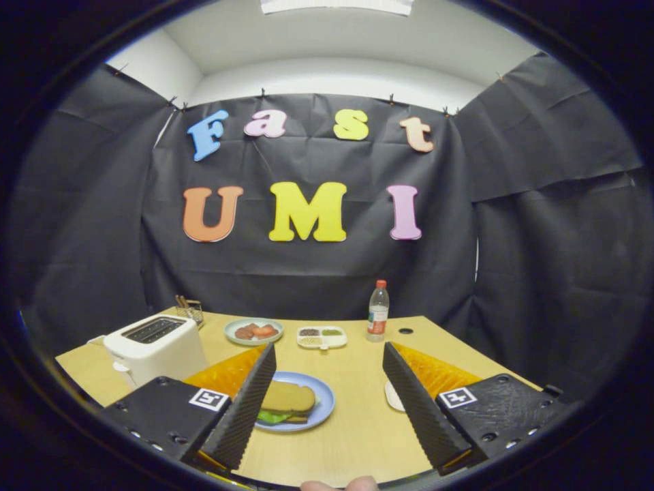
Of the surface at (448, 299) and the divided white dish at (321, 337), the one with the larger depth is the surface at (448, 299).
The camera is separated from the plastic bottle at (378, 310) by 65.5 cm.
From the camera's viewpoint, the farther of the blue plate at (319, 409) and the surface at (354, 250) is the surface at (354, 250).
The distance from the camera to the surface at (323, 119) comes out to 102.9 cm.
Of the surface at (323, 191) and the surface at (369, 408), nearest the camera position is the surface at (369, 408).
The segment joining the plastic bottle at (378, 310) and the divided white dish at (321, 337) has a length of 21.5 cm.
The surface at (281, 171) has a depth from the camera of 102.3 cm.
